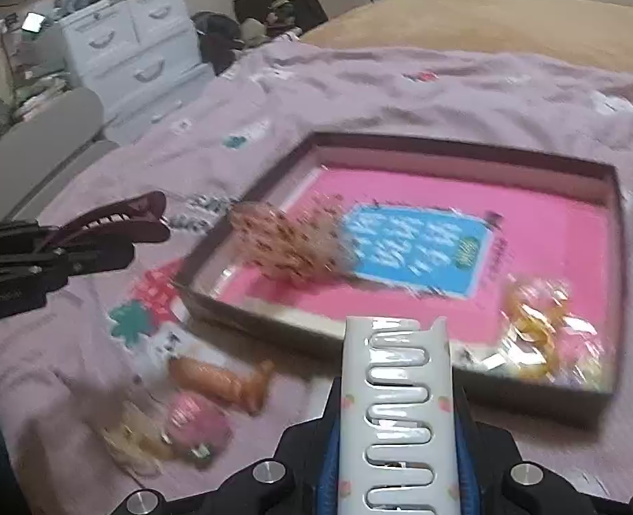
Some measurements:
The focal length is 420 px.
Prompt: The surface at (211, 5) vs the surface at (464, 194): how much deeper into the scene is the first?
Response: 1587 mm

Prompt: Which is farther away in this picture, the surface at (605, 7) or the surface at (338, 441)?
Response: The surface at (605, 7)

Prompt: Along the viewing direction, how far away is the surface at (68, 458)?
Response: 249 mm

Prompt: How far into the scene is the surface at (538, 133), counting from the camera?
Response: 385 mm

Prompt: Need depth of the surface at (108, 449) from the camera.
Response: 246 mm

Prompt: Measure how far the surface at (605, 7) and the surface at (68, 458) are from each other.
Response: 1743 mm

